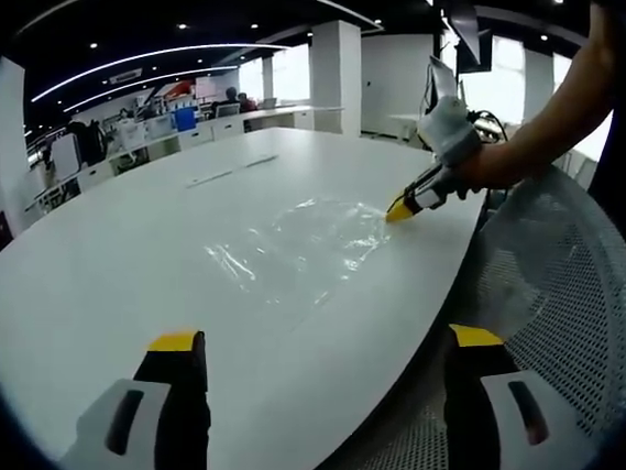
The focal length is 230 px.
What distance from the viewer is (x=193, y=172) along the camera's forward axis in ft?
2.124

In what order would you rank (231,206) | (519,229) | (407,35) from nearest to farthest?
(519,229), (231,206), (407,35)

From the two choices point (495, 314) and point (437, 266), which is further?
point (437, 266)

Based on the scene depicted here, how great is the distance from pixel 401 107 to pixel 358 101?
0.895 metres

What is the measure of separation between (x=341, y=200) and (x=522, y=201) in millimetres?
310

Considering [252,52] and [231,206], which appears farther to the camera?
[252,52]

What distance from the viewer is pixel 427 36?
2897 millimetres

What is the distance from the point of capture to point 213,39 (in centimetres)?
378.5

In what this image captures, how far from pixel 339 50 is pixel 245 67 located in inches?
153.32

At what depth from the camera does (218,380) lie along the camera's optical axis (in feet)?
0.520

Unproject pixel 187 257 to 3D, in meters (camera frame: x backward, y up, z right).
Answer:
(-0.300, -0.033, -0.180)

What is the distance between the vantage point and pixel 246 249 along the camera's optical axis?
0.314 m

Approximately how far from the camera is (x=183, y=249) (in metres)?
0.316

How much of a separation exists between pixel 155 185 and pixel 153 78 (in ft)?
23.097

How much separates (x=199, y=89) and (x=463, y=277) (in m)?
7.598

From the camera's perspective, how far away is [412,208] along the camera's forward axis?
0.317 m

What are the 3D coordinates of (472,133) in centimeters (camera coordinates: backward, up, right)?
(-21.7, 12.2, 19.4)

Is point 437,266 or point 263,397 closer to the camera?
point 263,397

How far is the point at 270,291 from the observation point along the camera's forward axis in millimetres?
249

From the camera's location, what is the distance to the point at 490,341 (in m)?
0.070

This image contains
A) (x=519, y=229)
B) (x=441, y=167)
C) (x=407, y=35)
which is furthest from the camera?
(x=407, y=35)

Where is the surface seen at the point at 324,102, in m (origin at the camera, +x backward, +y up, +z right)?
(-4.013, 2.549, 0.190)

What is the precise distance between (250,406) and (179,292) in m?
0.164
